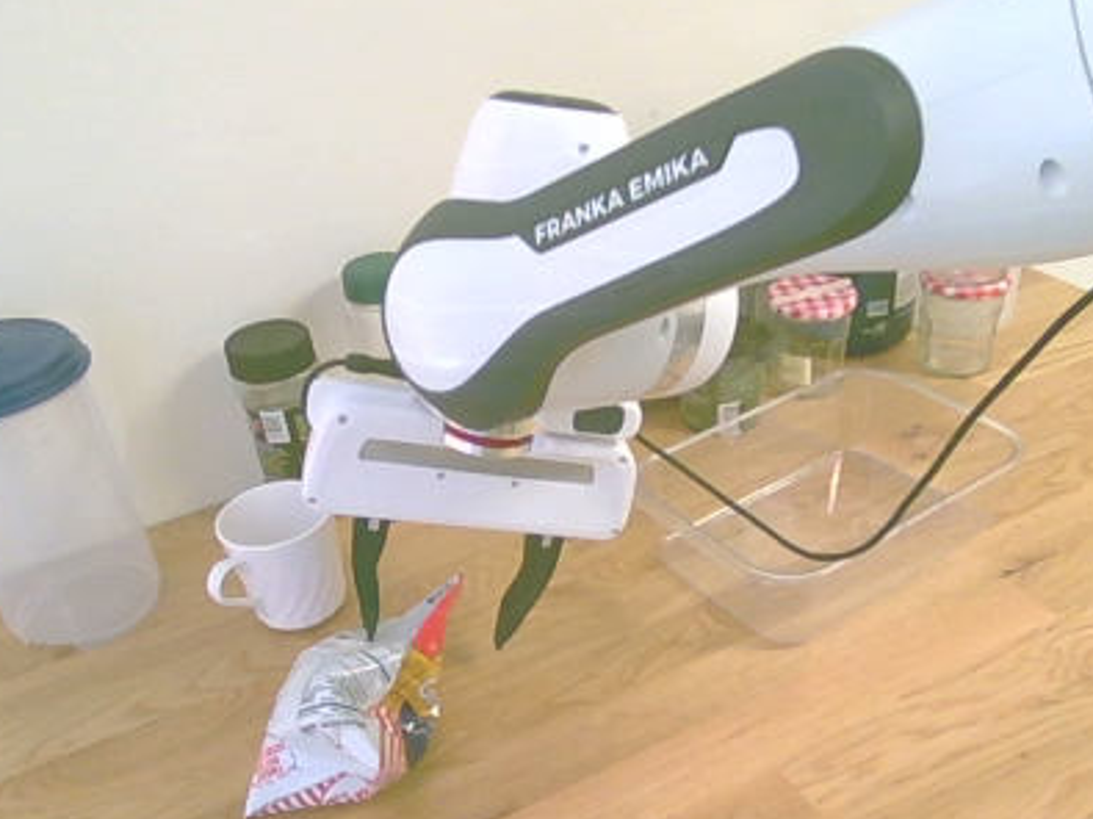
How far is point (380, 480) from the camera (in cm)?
64.2
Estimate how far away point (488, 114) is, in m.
0.551
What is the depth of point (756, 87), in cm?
36.8
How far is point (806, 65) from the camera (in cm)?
35.9
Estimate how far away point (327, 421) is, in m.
0.617
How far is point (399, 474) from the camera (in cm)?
64.3
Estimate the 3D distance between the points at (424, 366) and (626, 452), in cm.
20.9
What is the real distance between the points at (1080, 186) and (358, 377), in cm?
40.1
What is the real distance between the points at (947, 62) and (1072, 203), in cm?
6.0
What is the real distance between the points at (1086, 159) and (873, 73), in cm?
7.1
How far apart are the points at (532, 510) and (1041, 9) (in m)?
0.409
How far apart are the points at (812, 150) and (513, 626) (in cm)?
43.4
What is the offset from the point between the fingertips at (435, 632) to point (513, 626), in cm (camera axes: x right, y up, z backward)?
5.2, 0.4, 0.5
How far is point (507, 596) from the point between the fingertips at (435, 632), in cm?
5.5
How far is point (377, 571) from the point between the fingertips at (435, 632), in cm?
7.0
